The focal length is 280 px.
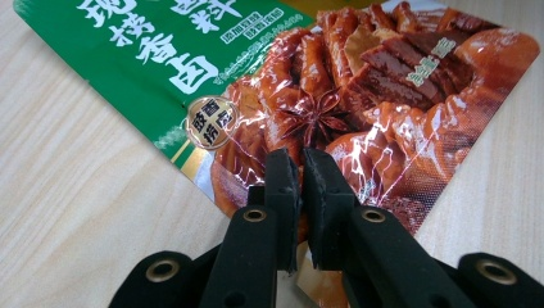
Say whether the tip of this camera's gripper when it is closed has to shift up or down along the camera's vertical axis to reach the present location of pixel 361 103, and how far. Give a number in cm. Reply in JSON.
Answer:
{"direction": "up", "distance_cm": 3.0}

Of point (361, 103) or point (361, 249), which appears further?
point (361, 103)

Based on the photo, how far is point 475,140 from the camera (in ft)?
0.393

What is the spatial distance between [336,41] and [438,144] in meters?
0.067

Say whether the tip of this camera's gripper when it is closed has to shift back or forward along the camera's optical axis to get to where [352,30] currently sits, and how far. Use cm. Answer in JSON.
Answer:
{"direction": "forward", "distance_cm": 3.0}

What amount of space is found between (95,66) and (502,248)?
198 millimetres

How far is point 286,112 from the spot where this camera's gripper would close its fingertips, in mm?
26

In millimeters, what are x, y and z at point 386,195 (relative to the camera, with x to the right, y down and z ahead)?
(44, 16, 107)

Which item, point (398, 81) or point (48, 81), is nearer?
point (398, 81)

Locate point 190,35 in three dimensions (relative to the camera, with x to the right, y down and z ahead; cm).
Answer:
(-4.3, -6.2, 14.5)

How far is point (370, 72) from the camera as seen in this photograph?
0.421ft

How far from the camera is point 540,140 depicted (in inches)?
4.83

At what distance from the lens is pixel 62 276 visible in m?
0.105

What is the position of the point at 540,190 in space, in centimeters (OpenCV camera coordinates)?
(10.9, 1.5, 11.3)

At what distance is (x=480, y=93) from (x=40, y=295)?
7.94 inches

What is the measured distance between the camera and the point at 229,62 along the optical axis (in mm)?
134

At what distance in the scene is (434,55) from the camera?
0.448 feet

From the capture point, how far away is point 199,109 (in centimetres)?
12.4

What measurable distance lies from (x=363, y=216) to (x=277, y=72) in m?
0.084

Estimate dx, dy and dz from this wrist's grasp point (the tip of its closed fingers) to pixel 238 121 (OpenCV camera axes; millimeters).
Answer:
(-24, -22, 6)

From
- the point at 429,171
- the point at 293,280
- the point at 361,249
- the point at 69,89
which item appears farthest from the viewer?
the point at 69,89

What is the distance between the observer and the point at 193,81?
131mm

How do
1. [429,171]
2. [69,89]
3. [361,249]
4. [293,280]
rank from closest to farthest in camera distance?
[361,249], [293,280], [429,171], [69,89]

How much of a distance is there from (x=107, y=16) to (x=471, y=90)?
0.195 metres

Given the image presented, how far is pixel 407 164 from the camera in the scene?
11.2 centimetres

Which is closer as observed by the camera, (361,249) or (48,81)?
(361,249)

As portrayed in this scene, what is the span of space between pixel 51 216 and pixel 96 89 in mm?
62
